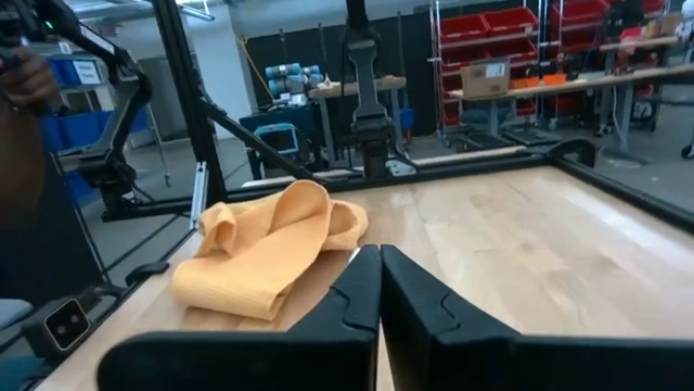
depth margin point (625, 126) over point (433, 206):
2.4 m.
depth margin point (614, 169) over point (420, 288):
2.7 m.
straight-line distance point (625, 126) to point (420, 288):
3.9 m.
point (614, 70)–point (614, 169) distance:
0.9 m.
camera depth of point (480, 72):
2.7 m.
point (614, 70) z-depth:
2.9 m.
